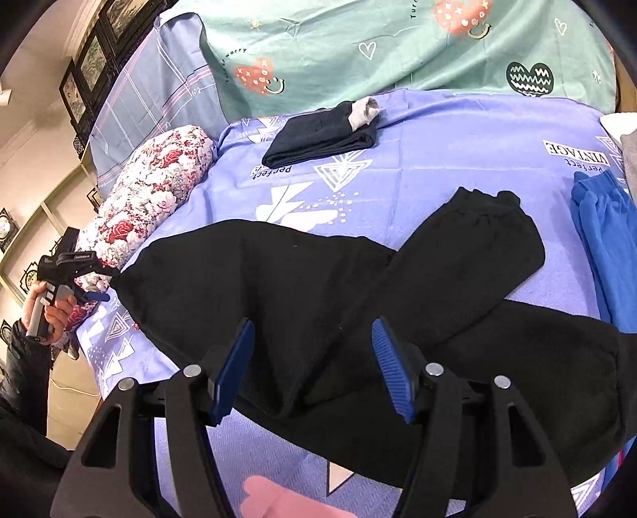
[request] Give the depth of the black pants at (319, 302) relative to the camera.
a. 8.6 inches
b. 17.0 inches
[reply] a.
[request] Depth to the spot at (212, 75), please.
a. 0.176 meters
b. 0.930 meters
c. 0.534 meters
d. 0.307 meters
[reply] c.
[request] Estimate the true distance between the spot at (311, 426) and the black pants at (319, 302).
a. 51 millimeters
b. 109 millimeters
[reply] b.
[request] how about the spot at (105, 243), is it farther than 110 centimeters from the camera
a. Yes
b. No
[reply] b.
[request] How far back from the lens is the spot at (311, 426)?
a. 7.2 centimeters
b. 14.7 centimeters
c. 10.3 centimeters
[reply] b.
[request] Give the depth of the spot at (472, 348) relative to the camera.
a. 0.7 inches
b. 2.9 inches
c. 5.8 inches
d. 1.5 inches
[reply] c.
